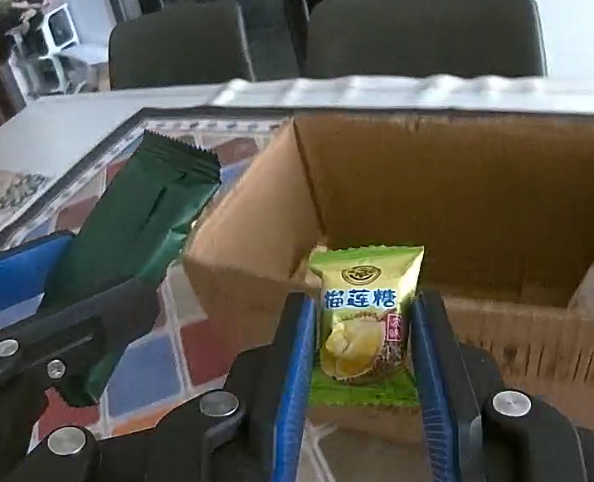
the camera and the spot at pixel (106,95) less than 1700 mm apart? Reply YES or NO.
YES
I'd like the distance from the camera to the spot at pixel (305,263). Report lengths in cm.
~38.2 cm
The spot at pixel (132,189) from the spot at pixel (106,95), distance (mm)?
~936 mm
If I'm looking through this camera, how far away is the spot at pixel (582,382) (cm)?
~18.9 cm
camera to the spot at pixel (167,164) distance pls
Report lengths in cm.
~15.9 cm
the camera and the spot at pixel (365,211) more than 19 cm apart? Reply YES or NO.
YES
